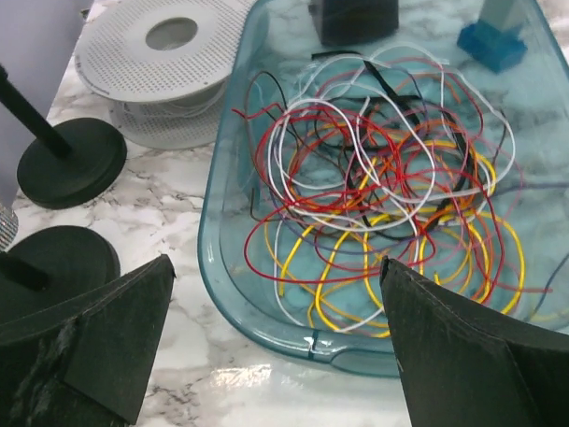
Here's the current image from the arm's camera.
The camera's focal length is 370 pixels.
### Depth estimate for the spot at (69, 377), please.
0.081 m

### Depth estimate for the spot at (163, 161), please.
0.377 m

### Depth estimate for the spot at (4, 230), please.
0.214 m

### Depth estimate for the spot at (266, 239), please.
0.285 m

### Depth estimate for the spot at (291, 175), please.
0.337 m

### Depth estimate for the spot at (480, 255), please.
0.275 m

